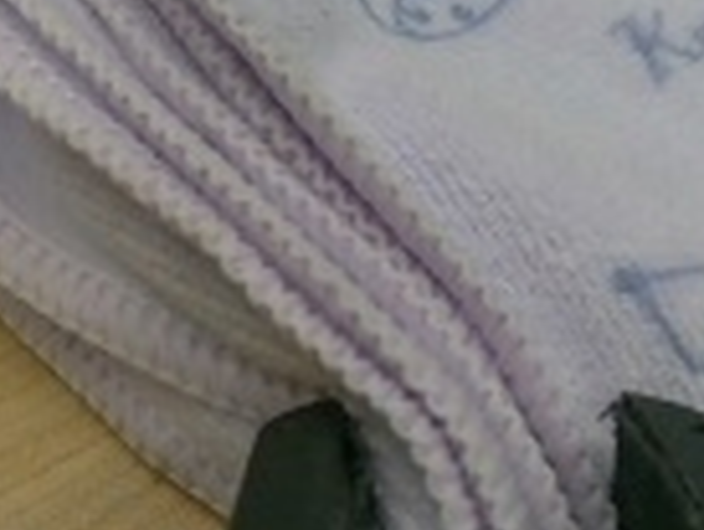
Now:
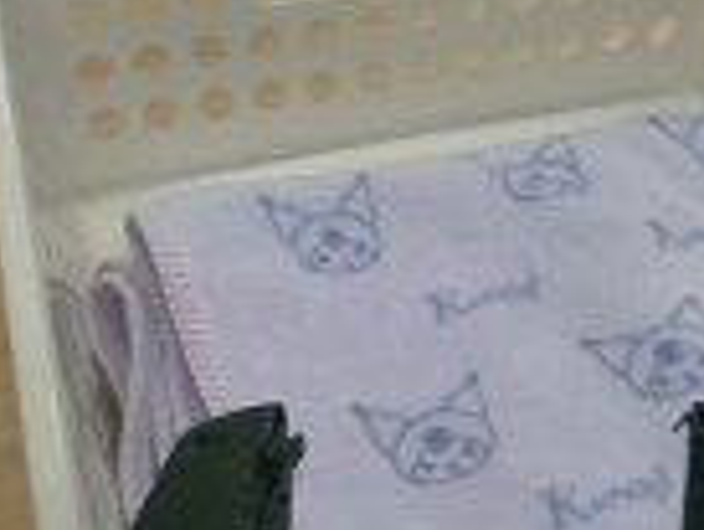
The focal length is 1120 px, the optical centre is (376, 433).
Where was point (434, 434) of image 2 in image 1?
moved
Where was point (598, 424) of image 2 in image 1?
moved
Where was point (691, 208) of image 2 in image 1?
out of view
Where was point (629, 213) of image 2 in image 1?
out of view
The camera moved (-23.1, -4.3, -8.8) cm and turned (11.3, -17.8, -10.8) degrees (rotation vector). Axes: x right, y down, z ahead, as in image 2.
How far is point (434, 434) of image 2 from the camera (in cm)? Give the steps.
In image 1: it moved, so can't triangulate
Depth by eye ≈ 22.2 cm
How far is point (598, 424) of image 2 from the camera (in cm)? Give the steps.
In image 1: it moved, so can't triangulate
Depth by eye ≈ 22.7 cm
